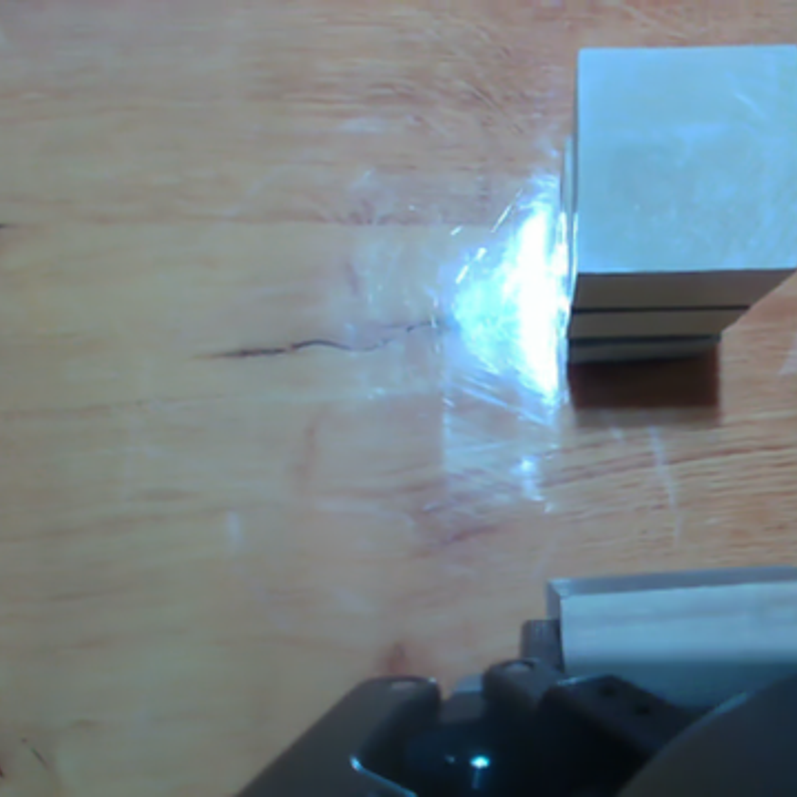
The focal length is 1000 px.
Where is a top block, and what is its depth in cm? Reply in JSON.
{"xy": [685, 178], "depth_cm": 25.8}
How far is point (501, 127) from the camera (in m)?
0.440
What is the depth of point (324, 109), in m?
0.441
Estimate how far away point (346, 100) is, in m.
0.441
